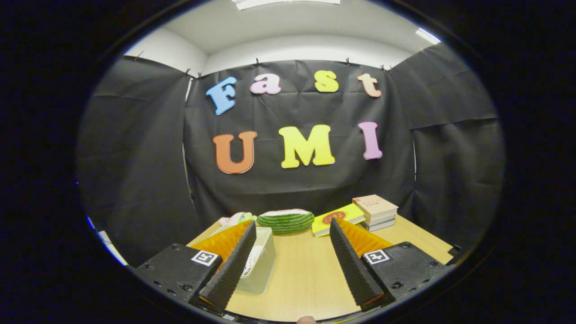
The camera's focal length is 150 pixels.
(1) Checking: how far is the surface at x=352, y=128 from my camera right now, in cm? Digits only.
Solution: 94
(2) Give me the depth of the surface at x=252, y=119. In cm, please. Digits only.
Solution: 94
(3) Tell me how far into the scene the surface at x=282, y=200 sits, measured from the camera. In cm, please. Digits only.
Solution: 94
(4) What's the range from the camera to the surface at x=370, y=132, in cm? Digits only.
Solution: 93
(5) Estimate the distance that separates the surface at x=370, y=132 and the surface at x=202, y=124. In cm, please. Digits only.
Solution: 127
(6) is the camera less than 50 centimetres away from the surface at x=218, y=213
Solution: No.
